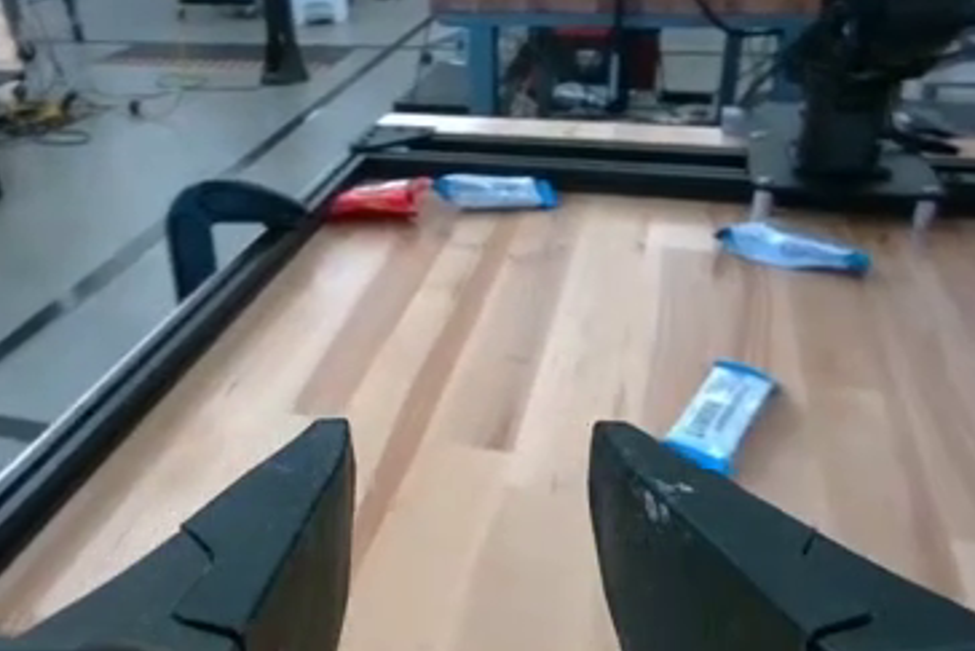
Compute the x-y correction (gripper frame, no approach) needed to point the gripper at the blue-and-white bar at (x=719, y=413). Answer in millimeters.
138 right and 128 down
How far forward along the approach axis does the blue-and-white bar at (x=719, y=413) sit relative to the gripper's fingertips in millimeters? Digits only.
272
